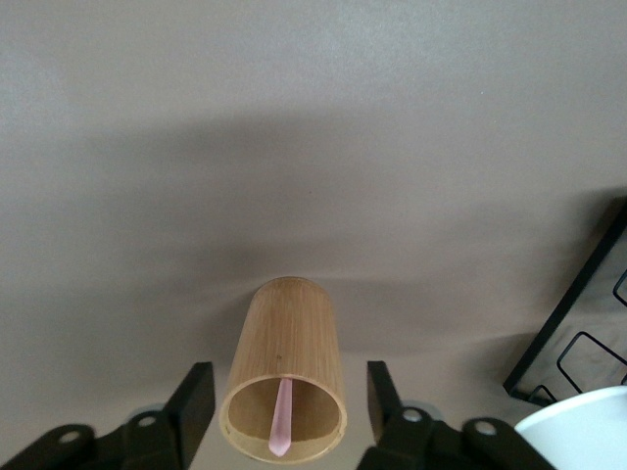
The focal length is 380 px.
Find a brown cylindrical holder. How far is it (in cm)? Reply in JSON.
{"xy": [288, 340], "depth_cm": 25.9}
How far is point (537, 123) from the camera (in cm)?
29.7
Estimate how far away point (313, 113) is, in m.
0.293
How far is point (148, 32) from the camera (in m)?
0.270
